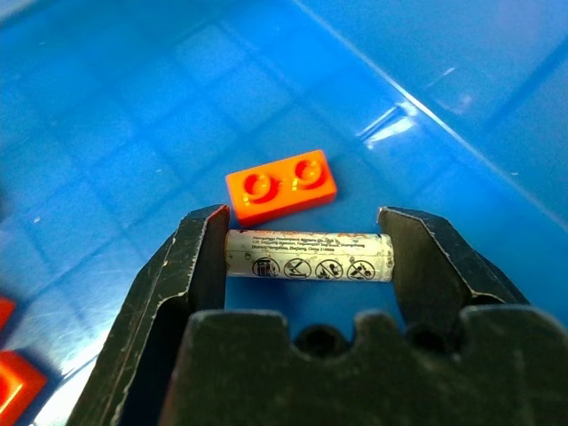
In reality, the adjacent orange brick is 0.7 inches wide.
Lengthwise, the battery comes in at around 2.0 inches.
Width-wise, the battery comes in at 0.6 inches.
The range from the camera to the adjacent orange brick is 4.2 inches.
Physically, the adjacent orange brick is about 1.3 inches in length.
As far as I can tell, the battery is 4.1 inches from the camera.
In the real scene, the adjacent orange brick and the battery are separated by 0.9 inches, point to point.
